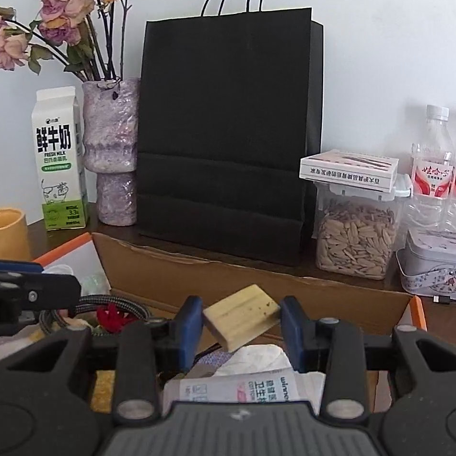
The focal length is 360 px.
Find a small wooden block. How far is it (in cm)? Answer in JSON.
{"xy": [241, 316], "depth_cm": 14.4}
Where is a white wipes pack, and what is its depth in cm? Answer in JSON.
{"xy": [241, 390], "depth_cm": 15.3}
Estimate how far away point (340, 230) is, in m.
0.422
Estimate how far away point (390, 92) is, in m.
0.455
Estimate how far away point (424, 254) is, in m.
0.377
